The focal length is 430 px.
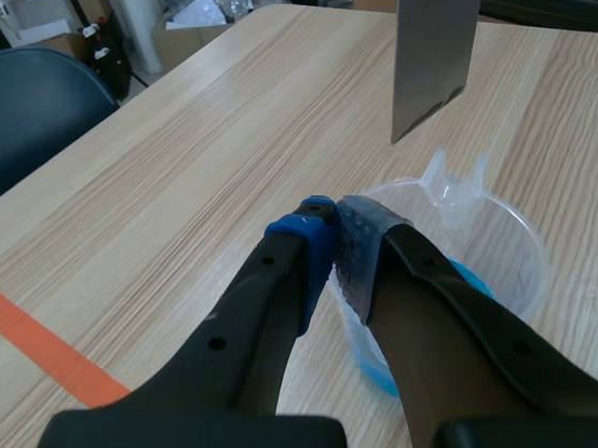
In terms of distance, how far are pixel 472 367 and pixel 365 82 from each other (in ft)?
1.361

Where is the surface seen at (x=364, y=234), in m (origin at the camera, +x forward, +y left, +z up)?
(0.105, -0.016, -0.003)

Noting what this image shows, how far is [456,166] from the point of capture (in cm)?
34.1

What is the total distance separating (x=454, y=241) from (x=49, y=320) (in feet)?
0.876

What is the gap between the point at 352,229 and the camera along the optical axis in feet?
0.361

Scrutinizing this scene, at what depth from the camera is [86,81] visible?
0.477 meters

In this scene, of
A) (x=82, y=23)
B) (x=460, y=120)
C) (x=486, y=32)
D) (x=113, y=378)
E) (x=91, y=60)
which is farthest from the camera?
(x=91, y=60)

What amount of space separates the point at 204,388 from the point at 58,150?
1.694 feet

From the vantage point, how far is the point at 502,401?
0.063m

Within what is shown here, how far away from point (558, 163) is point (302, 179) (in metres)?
0.201

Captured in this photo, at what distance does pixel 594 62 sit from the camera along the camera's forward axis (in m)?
0.417

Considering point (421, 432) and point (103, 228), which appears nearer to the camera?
point (421, 432)

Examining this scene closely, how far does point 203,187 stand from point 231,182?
24mm

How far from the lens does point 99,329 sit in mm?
277

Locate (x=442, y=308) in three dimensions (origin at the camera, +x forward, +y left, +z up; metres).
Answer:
(0.079, -0.027, -0.016)

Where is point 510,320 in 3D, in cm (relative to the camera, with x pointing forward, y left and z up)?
(7.3, -3.6, -1.6)

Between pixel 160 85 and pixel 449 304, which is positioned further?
pixel 160 85

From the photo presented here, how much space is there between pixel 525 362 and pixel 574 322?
21.9 cm

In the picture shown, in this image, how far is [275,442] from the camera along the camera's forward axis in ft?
0.149

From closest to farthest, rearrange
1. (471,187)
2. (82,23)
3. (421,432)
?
(421,432)
(471,187)
(82,23)

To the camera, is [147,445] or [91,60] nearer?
[147,445]

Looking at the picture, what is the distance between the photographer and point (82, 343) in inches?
10.67

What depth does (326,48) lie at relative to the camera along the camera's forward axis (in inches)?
20.11
